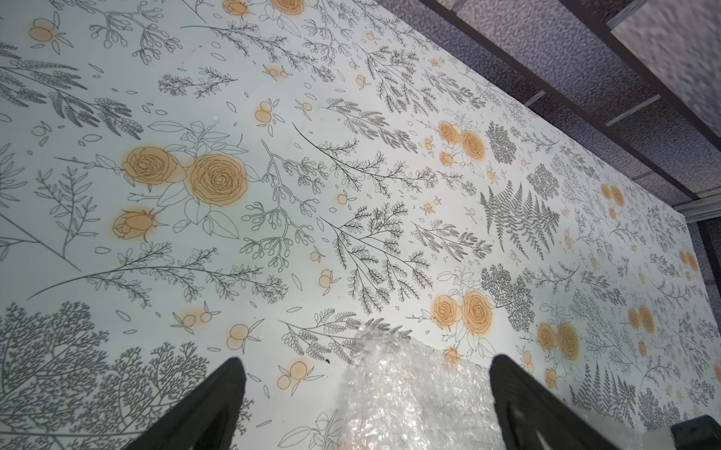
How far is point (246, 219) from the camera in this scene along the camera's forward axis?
0.19 meters

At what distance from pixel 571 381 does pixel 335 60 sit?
1.391ft

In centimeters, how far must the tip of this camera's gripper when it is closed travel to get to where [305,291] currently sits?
10.7

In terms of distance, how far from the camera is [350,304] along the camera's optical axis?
8.04 inches

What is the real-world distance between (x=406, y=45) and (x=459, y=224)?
222 mm

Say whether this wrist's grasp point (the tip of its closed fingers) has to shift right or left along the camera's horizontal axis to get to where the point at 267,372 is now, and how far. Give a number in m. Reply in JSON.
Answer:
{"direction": "left", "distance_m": 0.065}

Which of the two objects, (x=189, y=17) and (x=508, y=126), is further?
(x=508, y=126)

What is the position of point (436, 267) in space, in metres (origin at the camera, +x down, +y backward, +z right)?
(0.041, -0.250, 0.072)

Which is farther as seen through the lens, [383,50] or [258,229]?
[383,50]

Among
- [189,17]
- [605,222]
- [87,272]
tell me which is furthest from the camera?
[605,222]

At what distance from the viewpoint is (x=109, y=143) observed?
6.50 inches

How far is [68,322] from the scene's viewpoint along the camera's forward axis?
0.14 m

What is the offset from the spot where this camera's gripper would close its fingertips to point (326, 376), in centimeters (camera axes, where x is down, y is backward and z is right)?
(5.3, -8.7, -2.7)

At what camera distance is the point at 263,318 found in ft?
0.58

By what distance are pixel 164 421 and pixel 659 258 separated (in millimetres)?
730

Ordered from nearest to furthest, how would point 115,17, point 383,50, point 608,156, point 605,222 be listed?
point 115,17 < point 383,50 < point 605,222 < point 608,156

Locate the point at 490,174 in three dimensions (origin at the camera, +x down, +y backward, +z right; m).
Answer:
(-0.059, -0.325, 0.161)

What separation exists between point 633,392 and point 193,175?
552mm

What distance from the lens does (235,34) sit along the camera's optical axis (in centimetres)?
22.5

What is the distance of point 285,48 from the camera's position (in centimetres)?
24.3

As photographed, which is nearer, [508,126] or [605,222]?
[508,126]

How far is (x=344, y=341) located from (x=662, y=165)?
0.73 meters

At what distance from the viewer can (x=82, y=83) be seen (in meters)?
0.17

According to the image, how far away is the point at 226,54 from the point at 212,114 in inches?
2.31

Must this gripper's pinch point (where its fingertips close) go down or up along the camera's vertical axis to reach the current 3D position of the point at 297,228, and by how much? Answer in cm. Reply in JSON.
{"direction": "up", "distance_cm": 4.7}

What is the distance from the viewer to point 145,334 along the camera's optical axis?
14.8cm

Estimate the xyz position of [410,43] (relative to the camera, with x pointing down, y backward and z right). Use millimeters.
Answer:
(-218, -326, 59)
